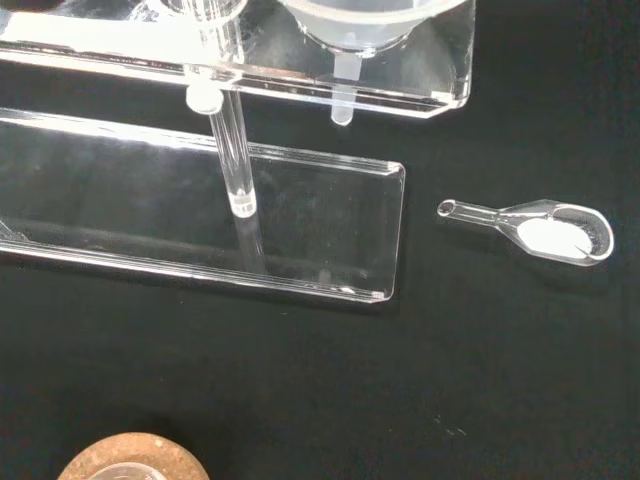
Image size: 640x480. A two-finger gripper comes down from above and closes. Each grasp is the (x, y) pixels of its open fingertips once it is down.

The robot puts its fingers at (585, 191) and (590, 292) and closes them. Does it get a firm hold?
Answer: Yes

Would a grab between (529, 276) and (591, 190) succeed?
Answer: No

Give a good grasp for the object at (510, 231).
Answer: [[516, 190], [609, 277]]

